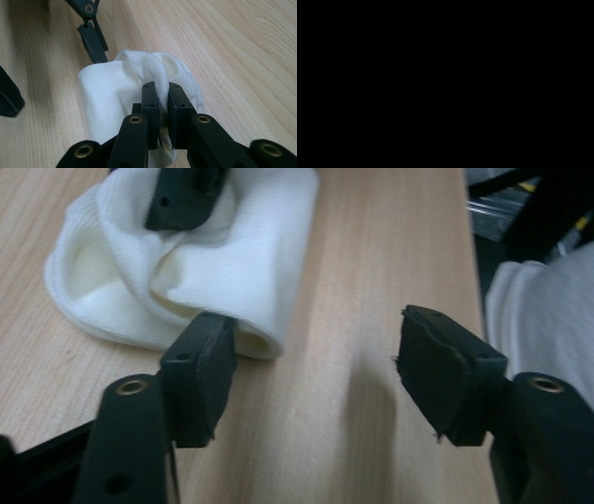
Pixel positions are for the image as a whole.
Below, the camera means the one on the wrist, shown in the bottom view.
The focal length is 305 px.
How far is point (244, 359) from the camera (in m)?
0.111
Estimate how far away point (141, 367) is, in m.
0.105
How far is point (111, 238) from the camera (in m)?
0.078
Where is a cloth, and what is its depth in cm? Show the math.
Position in the image: (212, 273)
Edges: (56, 243), (301, 265)
Size in the image = √((301 - 56)² + (265 - 243)²) = 246 px
True size ≈ 7.5 cm
Distance = focal length × true size / size in the image = 305 × 7.5 / 246 = 9.3 cm
